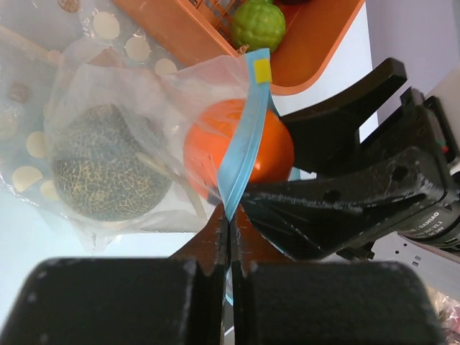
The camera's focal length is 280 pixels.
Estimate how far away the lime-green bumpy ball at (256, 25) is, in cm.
37.5
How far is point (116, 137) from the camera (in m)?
0.304
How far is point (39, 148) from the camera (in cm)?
31.7
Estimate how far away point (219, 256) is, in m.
0.078
